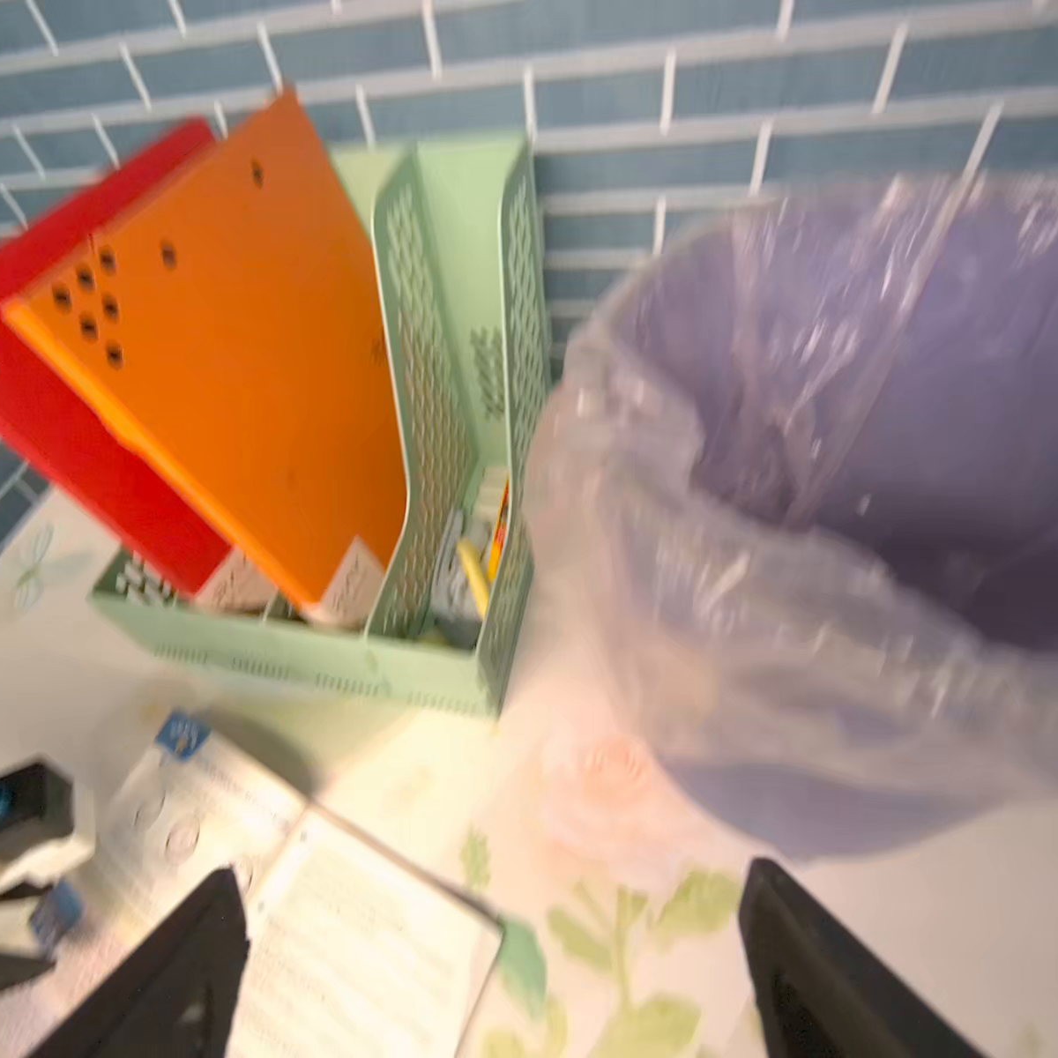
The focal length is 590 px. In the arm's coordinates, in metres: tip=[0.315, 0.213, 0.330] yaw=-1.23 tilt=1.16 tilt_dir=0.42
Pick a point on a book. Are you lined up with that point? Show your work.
Book: pixel (371, 945)
Where the gripper would land, going straight down: (569, 1015)
Gap right in the picture: about -0.121 m
Gap up in the picture: about 0.033 m
Picture right, in the arm's axes = (cos(yaw), sin(yaw)) = (cos(-1.23), sin(-1.23)) = (0.334, -0.942)
Picture up, in the arm's axes = (-sin(yaw), cos(yaw)) = (0.942, 0.334)
Move = gap right * picture right + gap up * picture up = -0.121 * (0.334, -0.942) + 0.033 * (0.942, 0.334) = (-0.009, 0.125) m
New position = tip + move = (0.315, 0.213) + (-0.009, 0.125) = (0.306, 0.338) m
Length of the move = sqrt((-0.009)^2 + 0.125^2) = 0.125 m
Lined up (within 0.02 m)? 0.125 >= 0.02, so no
